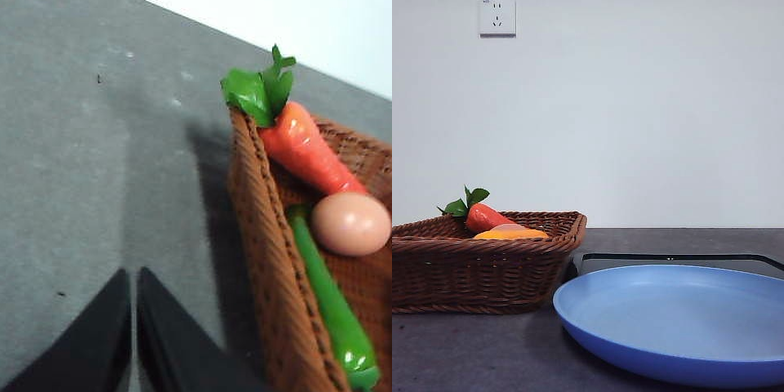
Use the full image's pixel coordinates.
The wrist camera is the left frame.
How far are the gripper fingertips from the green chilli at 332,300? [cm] 19.8 cm
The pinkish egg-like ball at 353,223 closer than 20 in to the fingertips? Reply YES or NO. YES
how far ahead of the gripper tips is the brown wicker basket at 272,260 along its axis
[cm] 12.5 cm
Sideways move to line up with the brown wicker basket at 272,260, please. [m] Right 0.069 m
